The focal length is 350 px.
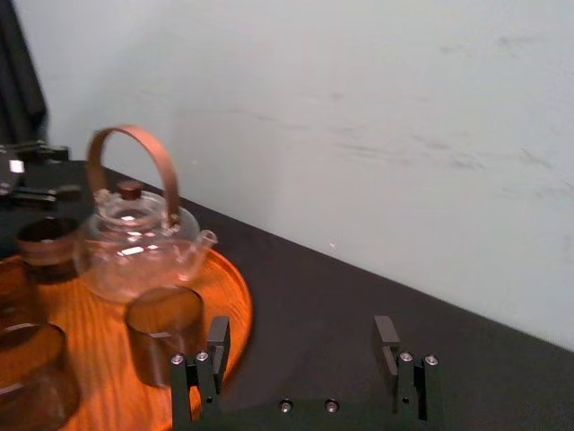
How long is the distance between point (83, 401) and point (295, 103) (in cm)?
40.7

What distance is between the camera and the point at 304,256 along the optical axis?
51.7 cm

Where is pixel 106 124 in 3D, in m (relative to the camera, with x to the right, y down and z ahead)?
(-0.413, -0.218, 0.792)

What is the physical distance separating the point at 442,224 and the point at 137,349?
0.347 m

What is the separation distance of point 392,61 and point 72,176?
70.7cm

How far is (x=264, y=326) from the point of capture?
37.9 cm

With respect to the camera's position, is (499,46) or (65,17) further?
(65,17)

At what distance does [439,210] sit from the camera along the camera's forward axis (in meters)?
0.415

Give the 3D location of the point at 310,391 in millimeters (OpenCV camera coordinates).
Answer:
(19, 149, 306)

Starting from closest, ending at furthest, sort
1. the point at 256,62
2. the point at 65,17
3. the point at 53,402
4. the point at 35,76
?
the point at 53,402 → the point at 256,62 → the point at 65,17 → the point at 35,76

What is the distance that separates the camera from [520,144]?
0.346m

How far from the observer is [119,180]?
77.3cm

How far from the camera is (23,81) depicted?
2.943ft

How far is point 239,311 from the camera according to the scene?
393 millimetres

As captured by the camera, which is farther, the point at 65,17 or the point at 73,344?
the point at 65,17

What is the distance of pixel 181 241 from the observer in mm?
393

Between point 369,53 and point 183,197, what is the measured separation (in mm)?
448

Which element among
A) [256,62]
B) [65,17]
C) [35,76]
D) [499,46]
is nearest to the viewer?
[499,46]

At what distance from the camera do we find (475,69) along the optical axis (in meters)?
0.348

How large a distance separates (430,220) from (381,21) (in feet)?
0.765

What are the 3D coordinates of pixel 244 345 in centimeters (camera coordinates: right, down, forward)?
(-4.4, 12.2, 34.5)

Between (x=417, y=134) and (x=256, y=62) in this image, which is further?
(x=256, y=62)

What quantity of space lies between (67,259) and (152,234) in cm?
12.0
